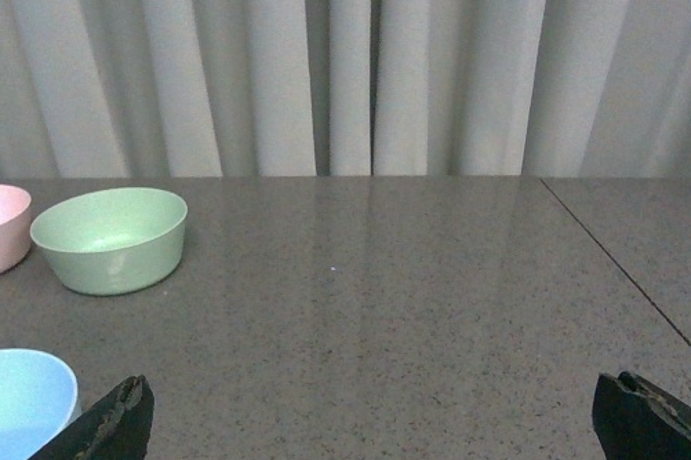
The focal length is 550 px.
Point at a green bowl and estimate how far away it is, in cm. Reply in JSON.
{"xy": [94, 254], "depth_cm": 37.7}
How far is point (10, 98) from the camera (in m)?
0.605
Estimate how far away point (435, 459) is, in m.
0.276
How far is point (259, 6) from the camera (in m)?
0.537
